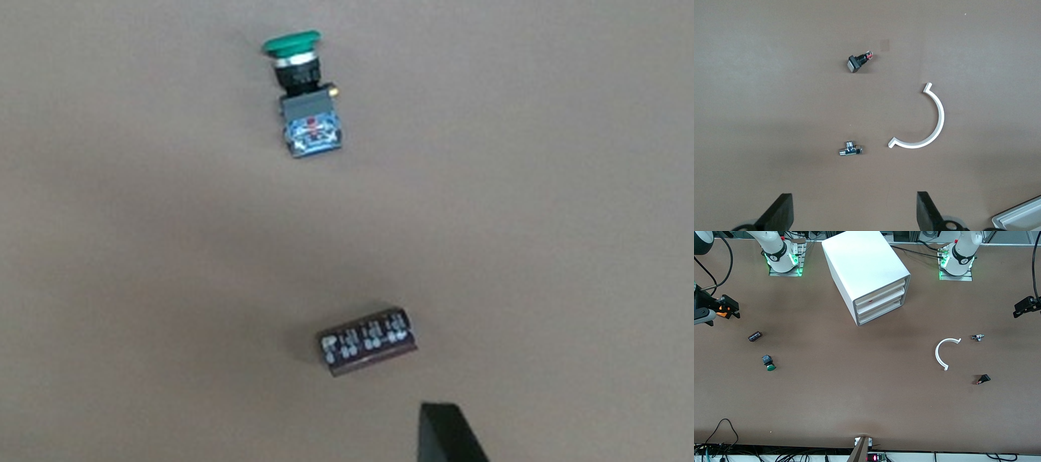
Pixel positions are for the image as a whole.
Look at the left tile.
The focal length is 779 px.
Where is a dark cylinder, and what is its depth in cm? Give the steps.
Pixel: (368, 345)
Edges: (322, 354), (410, 325)
Size in pixels = √((410 − 322)² + (354 − 325)²) = 93 px
Real size ≈ 6.2 cm
Depth = focal length × real size ÷ size in pixels = 779 × 6.2 ÷ 93 = 51.9 cm
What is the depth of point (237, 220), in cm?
53.9
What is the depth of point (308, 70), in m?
0.502
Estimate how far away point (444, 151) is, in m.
0.531
